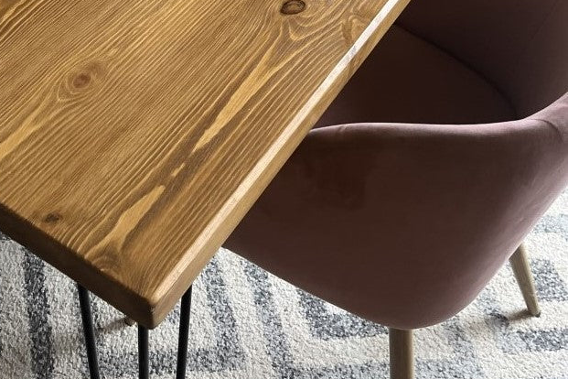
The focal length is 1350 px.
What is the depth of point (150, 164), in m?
1.612
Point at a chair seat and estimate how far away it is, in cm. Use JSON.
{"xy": [416, 87], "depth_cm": 213.0}
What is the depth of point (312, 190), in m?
1.798
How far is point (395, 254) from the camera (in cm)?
178.7
